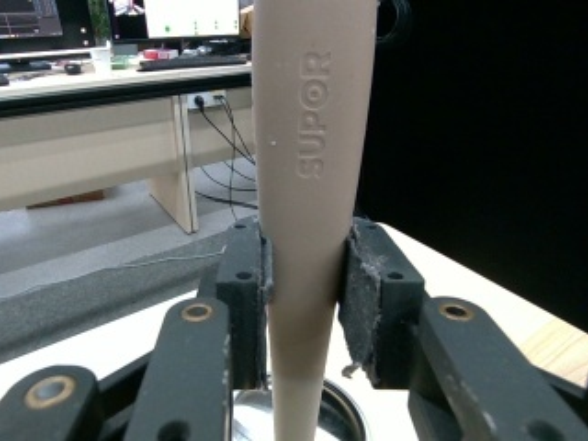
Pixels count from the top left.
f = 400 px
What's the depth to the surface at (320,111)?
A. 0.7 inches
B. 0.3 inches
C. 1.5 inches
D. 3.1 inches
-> D
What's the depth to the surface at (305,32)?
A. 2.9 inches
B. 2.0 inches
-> A
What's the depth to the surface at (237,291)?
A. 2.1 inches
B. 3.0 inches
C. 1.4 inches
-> B
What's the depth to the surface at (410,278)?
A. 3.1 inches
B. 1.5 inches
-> A
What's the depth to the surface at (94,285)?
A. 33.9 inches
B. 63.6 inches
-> B
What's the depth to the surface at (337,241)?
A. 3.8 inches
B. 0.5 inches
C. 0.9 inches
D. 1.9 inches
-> A
